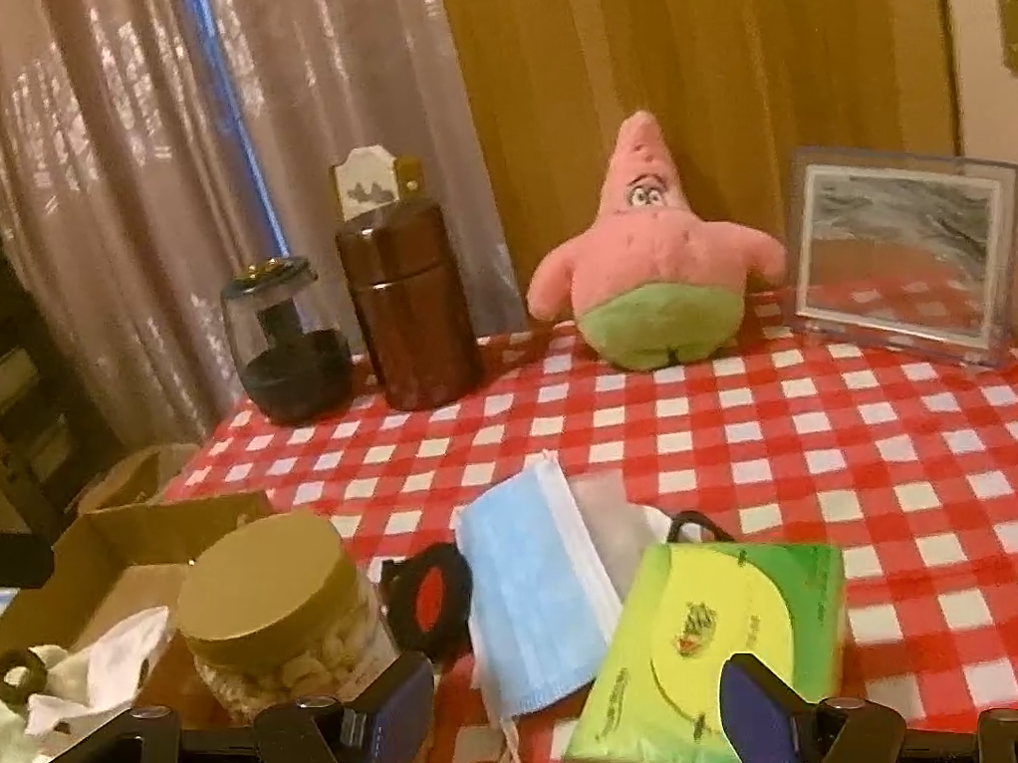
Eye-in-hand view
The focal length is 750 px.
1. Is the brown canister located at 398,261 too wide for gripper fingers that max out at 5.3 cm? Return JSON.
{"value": true}
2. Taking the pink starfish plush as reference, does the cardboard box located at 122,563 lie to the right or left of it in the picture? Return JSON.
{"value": "left"}
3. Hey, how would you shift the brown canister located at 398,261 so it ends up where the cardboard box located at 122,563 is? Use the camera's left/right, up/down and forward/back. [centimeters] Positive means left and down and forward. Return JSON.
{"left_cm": 25, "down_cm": 28, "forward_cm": -6}
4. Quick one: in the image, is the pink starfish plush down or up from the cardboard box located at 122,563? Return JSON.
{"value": "up"}
